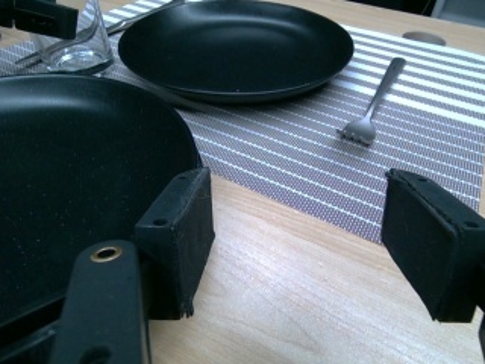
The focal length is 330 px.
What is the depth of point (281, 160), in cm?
22.5
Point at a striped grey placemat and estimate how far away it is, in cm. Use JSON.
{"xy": [270, 146], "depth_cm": 23.5}
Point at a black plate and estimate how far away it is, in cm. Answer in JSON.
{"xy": [223, 50], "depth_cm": 32.5}
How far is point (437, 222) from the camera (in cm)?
7.7
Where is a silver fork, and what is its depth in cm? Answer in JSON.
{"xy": [359, 131], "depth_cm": 24.5}
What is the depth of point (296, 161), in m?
0.225
